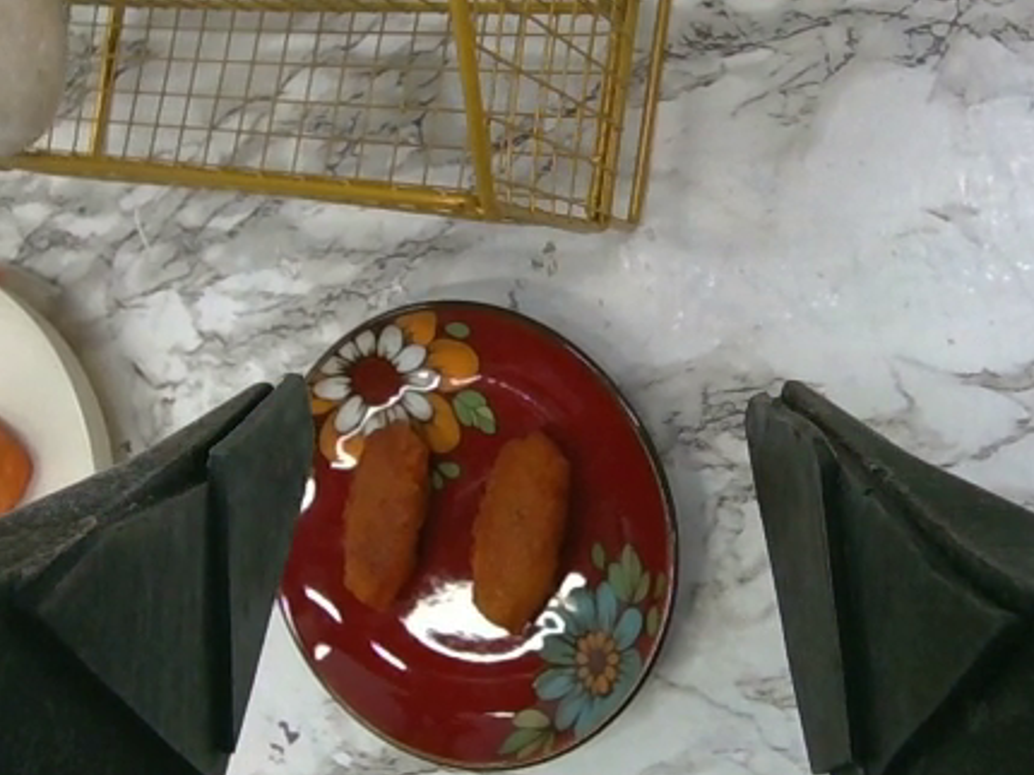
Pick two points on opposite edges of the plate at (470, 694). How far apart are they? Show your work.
Physical size ≈ 15.6 cm
Opposite edges: (456, 764), (514, 313)
Apparent size = √((514 − 456)² + (764 − 313)²) = 455 px
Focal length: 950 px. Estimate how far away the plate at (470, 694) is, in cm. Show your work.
Distance from the camera = focal length × physical size / apparent size = 950 × 15.6 / 455 = 32.6 cm
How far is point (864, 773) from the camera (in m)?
0.099
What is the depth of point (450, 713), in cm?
32.7
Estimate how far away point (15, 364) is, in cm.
43.0
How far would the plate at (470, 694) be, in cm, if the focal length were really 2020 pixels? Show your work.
Distance from the camera = focal length × physical size / apparent size = 2020 × 15.6 / 455 = 69.3 cm
